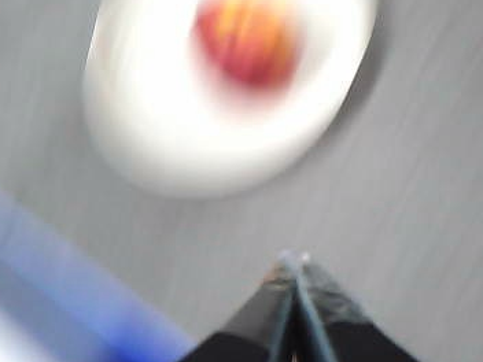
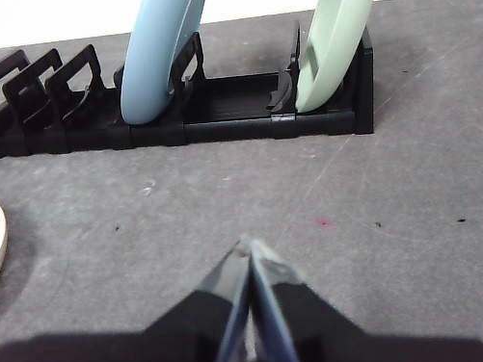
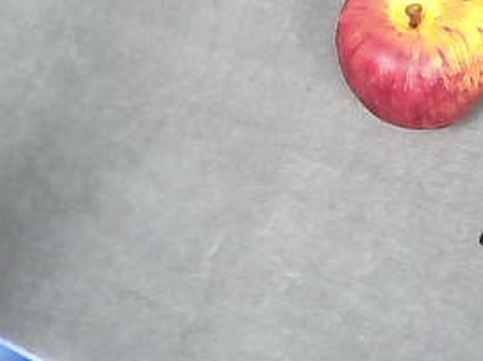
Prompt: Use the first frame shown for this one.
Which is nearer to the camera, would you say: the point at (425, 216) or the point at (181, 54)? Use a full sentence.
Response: Looking at the point at (425, 216) and the point at (181, 54), the camera sits closer to the point at (425, 216).

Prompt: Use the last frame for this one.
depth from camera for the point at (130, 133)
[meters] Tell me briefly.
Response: The camera is separated from the point at (130, 133) by 0.421m.

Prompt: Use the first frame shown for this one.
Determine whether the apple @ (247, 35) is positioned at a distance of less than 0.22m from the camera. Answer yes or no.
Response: No

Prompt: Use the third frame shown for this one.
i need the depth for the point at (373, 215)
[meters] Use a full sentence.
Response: Looking through the camera, the point at (373, 215) is about 0.379m away.

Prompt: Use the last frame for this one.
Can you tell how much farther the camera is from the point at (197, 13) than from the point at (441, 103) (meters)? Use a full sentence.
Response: The point at (197, 13) is more remote from the camera than the point at (441, 103) by 0.093m.

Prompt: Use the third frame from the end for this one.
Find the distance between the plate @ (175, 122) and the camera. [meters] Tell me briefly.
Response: Measured from the camera, the plate @ (175, 122) is 0.457m away.

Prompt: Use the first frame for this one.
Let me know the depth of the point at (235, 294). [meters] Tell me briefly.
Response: The depth at the point at (235, 294) is 0.397m.

